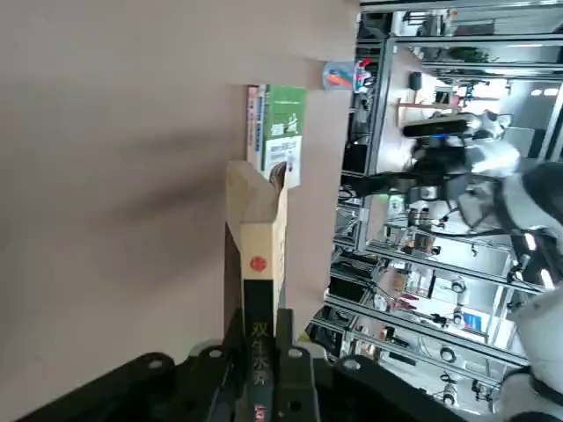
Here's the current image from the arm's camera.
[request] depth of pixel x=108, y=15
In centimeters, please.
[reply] about 40.6 centimeters
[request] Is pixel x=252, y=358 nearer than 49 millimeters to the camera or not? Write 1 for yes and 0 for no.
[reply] 0
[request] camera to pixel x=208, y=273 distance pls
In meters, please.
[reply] about 0.698 meters
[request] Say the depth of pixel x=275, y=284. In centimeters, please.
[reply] about 12.1 centimeters
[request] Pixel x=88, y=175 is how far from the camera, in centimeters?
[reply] about 42.6 centimeters
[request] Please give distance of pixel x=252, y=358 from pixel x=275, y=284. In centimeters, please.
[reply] about 2.8 centimeters
